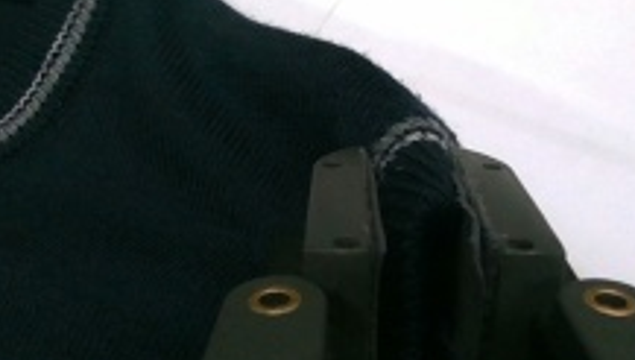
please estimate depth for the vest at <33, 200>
approx. 15.7cm
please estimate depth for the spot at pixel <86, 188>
approx. 16.1cm
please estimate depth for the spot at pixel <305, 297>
approx. 7.3cm
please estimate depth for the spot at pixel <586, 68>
approx. 18.7cm
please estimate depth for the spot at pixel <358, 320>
approx. 8.0cm
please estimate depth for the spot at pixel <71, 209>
approx. 15.5cm
